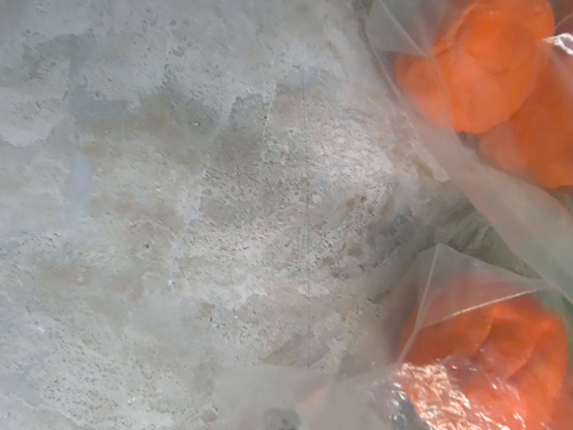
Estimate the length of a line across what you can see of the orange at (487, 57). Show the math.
True span ≈ 4.7 cm
Edge pixels: (444, 23), (530, 91)
Span in pixels = √((530 - 444)² + (91 - 23)²) = 110 px
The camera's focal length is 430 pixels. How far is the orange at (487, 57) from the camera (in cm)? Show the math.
Depth = focal length · true span / span in pixels = 430 · 4.7 / 110 = 18.4 cm
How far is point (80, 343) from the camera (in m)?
0.191
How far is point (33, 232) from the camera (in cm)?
18.4
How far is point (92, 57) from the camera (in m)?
0.187
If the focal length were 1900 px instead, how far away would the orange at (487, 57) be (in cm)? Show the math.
Depth = focal length · true span / span in pixels = 1900 · 4.7 / 110 = 81.2 cm
